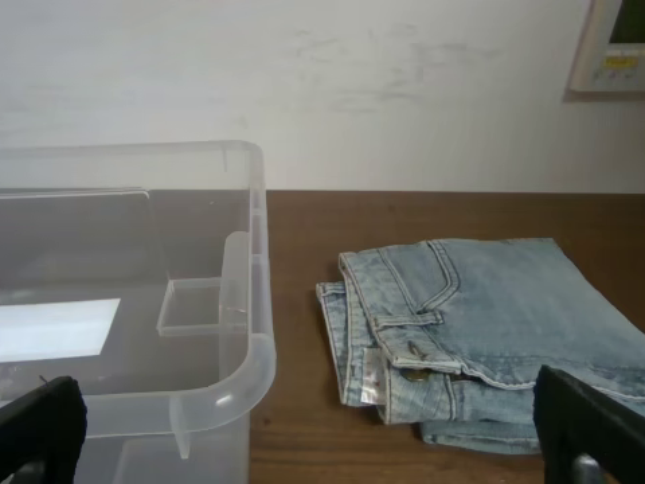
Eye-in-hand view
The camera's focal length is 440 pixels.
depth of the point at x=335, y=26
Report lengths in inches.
21.2

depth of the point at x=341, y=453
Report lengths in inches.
10.7

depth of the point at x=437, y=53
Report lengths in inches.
22.0

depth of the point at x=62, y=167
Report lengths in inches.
13.4

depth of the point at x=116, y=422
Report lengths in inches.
6.4

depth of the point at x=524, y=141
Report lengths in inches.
24.2

